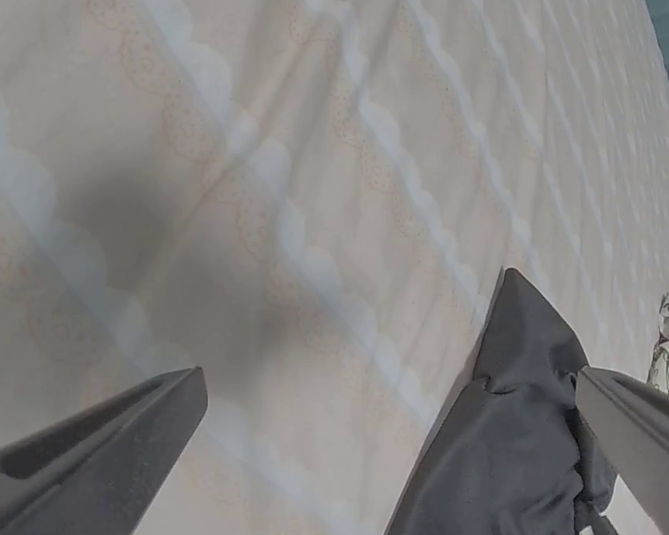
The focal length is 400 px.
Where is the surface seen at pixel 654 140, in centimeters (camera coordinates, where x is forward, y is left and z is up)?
(64.0, -65.6, 23.7)

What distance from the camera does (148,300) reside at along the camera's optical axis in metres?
0.137

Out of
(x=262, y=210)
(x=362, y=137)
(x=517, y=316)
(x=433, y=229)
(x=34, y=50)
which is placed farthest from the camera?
(x=517, y=316)

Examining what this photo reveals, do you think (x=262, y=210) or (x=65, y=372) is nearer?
(x=65, y=372)

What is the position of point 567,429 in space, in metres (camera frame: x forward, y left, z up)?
(0.291, -0.182, -0.139)

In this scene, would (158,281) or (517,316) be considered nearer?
(158,281)

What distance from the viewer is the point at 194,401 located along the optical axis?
0.097m

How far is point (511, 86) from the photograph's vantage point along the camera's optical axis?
0.895ft

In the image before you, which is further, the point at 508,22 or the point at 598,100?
the point at 598,100

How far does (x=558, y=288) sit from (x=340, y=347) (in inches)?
9.57

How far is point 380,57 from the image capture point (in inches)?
7.49

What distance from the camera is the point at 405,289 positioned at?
0.214 metres

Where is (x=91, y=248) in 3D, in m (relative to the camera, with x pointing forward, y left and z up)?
(0.125, 0.080, 0.004)

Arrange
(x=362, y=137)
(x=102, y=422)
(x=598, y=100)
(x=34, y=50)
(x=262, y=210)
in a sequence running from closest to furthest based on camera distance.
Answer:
(x=102, y=422) < (x=34, y=50) < (x=262, y=210) < (x=362, y=137) < (x=598, y=100)

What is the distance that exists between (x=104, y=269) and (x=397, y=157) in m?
0.146

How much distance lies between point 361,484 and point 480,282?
0.466ft

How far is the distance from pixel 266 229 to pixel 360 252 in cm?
5.2

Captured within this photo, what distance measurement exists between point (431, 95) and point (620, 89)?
49.4 cm

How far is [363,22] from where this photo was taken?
0.180m

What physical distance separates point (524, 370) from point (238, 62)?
0.239 meters

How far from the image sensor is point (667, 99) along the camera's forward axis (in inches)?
31.49

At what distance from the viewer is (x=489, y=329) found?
0.261 meters

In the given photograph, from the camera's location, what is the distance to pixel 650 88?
65.4 cm
